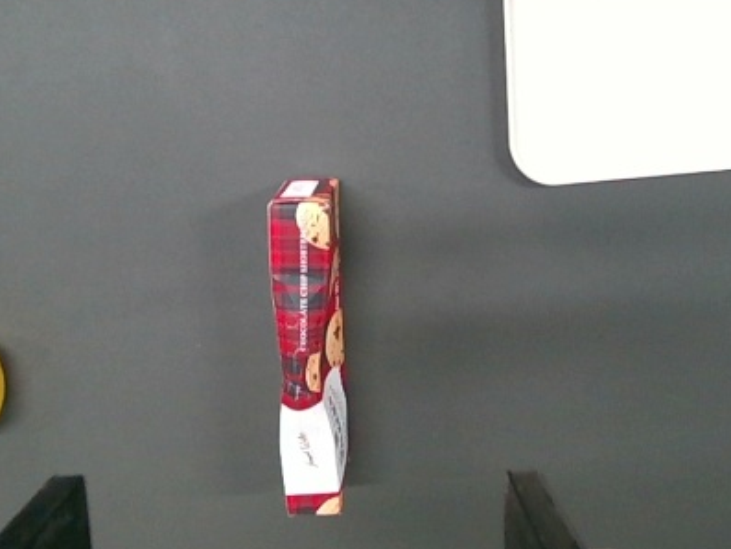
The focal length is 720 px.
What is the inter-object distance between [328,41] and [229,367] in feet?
0.88

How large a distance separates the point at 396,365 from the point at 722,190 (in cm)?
29.0

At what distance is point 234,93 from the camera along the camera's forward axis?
0.53 m

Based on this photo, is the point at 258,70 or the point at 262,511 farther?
the point at 262,511

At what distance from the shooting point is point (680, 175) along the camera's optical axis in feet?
1.83

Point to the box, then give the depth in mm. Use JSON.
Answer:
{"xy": [312, 345], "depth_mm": 482}

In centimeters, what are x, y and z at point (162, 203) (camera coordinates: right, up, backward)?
(-15.7, 5.5, -54.7)

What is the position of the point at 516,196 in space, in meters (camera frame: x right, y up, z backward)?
(0.117, 0.061, -0.557)

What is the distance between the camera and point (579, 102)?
53.9 centimetres

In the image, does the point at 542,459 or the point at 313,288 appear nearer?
the point at 313,288

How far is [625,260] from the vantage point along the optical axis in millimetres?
571

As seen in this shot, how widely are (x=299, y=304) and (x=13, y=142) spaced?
10.24 inches

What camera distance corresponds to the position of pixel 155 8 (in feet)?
1.67

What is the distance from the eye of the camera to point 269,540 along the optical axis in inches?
24.43

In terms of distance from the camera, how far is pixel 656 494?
0.62 m

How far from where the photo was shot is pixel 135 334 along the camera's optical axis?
22.51 inches

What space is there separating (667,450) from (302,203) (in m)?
0.39
